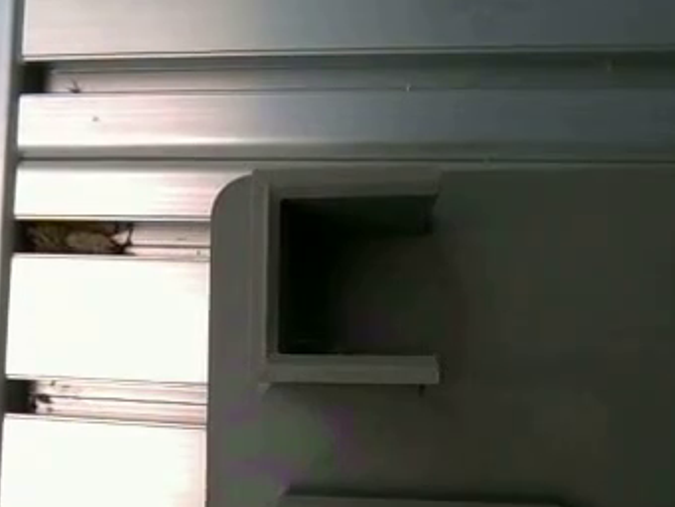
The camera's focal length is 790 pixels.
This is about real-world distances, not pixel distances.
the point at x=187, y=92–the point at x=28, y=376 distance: 8.1 cm
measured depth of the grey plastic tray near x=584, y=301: 16.7 cm
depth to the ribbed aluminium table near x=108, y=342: 18.7 cm
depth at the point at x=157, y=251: 19.3 cm
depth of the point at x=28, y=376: 18.8 cm
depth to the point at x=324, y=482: 16.7 cm
